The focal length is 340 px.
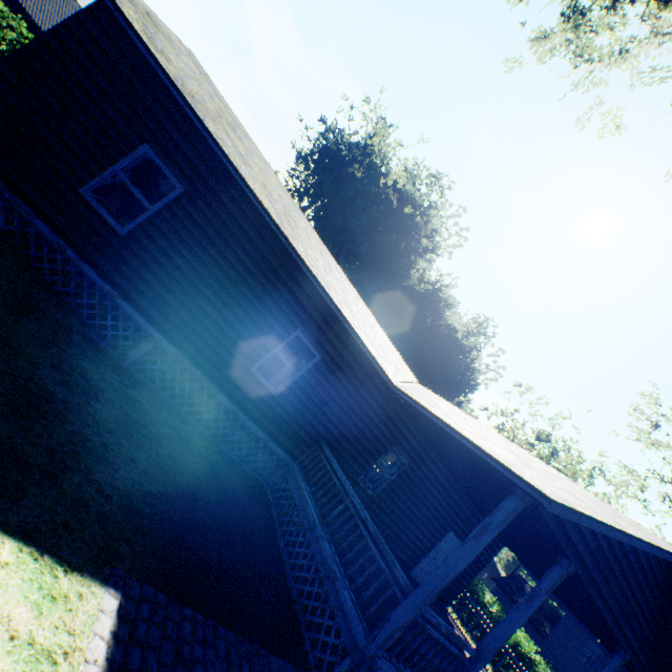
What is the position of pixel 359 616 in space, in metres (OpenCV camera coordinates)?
(0.39, 4.61, 5.51)

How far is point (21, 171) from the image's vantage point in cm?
612

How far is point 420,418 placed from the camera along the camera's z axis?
8.99 meters

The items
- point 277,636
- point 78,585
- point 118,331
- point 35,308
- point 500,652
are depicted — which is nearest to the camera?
point 78,585

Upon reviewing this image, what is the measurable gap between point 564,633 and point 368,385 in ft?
114

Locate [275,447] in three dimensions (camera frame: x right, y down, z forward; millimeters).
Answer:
(-1640, 3037, 9125)

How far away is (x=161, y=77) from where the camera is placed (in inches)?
218

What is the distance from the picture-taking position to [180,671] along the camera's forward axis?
3557 millimetres

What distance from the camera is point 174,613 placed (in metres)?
4.01

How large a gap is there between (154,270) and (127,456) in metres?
3.86

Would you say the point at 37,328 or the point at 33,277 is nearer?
the point at 37,328

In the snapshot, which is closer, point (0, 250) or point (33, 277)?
point (0, 250)

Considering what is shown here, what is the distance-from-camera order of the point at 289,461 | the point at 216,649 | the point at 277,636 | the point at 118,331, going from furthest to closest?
the point at 289,461
the point at 118,331
the point at 277,636
the point at 216,649

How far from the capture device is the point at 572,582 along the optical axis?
7621mm

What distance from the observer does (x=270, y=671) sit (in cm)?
463

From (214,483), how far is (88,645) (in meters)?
4.17

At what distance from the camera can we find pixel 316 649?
5.56 metres

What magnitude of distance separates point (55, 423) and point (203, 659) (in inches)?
138

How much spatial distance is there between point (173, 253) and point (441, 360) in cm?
4195

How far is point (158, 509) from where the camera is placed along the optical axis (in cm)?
508

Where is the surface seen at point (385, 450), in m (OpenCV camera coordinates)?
(1.58, 3.64, 10.62)

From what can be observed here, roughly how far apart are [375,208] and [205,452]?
28.2m

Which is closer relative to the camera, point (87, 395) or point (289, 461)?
point (87, 395)
